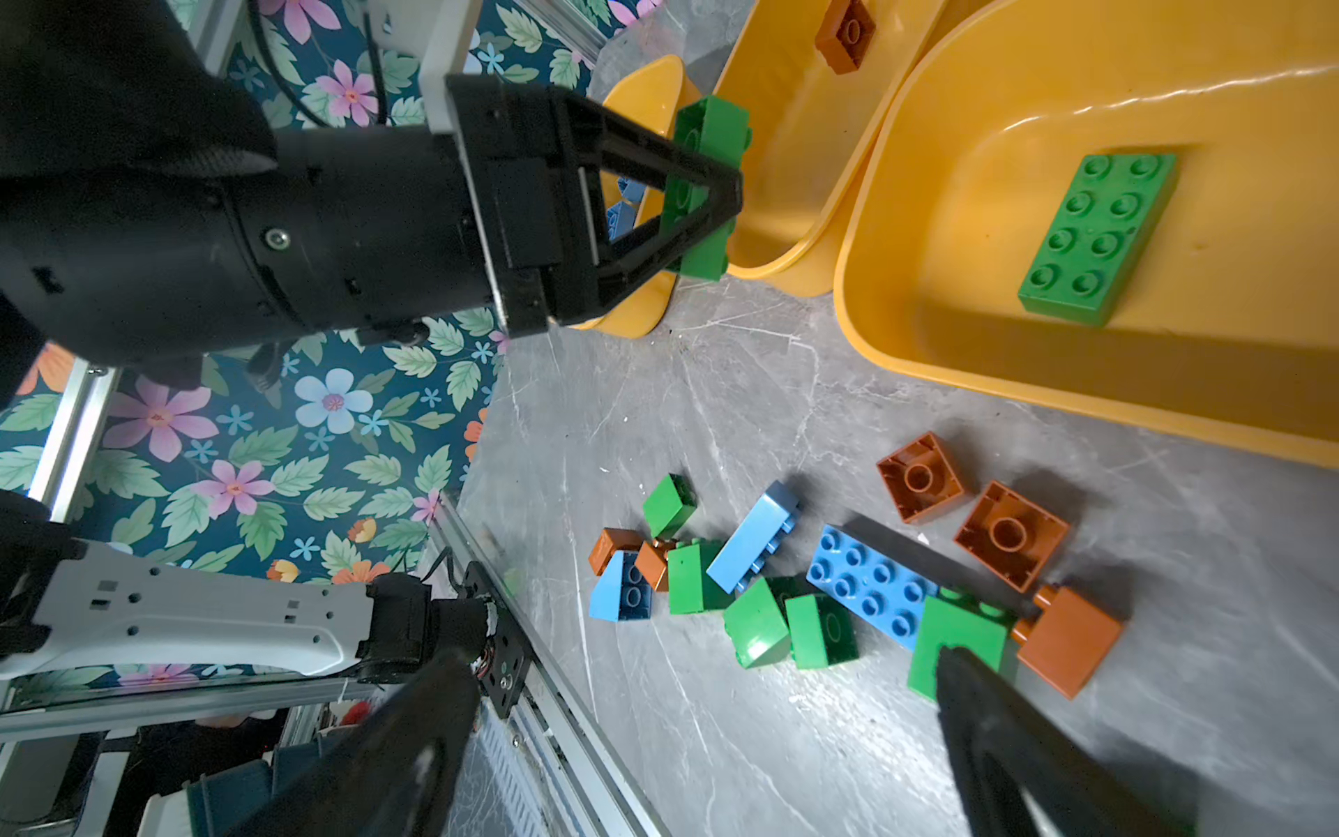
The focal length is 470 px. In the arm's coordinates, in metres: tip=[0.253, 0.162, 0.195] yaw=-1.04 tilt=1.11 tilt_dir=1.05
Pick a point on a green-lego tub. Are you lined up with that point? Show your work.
Green-lego tub: pixel (942, 182)
Spot straight below the gripper: (979, 645)
Gap right in the picture ~ 0.039 m (as if seen from straight overhead; perspective puts the point's pixel left of the landing spot)
Gap up in the picture ~ 0.220 m
Picture right, in the arm's axes = (cos(yaw), sin(yaw)) = (cos(-1.04), sin(-1.04)) = (0.506, -0.862)
Picture up, in the arm's axes = (-sin(yaw), cos(yaw)) = (0.862, 0.506)
Move = gap right * picture right + gap up * picture up = 0.039 * (0.506, -0.862) + 0.220 * (0.862, 0.506) = (0.209, 0.078) m
New position = tip + move = (0.253, 0.162) + (0.209, 0.078) = (0.462, 0.240) m
Length of the move = sqrt(0.209**2 + 0.078**2) = 0.223 m
Lined up (within 0.02 m)? 0.223 >= 0.02, so no
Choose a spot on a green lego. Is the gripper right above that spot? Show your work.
Green lego: pixel (713, 134)
Spot straight below the gripper: (979, 645)
Gap right in the picture ~ -0.010 m
Gap up in the picture ~ 0.176 m
Picture right, in the arm's axes = (cos(yaw), sin(yaw)) = (cos(-1.04), sin(-1.04)) = (0.506, -0.862)
Picture up, in the arm's axes = (-sin(yaw), cos(yaw)) = (0.862, 0.506)
Move = gap right * picture right + gap up * picture up = -0.010 * (0.506, -0.862) + 0.176 * (0.862, 0.506) = (0.147, 0.098) m
New position = tip + move = (0.253, 0.162) + (0.147, 0.098) = (0.400, 0.260) m
Length of the move = sqrt(0.147**2 + 0.098**2) = 0.177 m
Lined up (within 0.02 m)? 0.177 >= 0.02, so no
